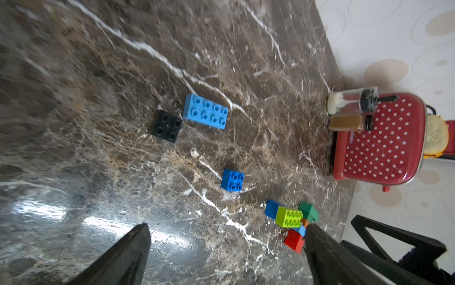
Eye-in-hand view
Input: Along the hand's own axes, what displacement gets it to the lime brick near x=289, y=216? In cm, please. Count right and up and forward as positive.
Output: [12.7, -17.4, 15.6]
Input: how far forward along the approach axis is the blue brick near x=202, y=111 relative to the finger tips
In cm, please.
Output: 16.0
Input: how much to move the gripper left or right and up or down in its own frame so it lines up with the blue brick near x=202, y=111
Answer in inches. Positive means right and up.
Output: [-1.3, 0.9]
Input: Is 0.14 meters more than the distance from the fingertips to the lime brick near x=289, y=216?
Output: No.
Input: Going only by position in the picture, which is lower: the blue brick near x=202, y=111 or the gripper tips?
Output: The gripper tips.
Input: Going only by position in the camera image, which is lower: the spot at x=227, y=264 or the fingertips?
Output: The spot at x=227, y=264.
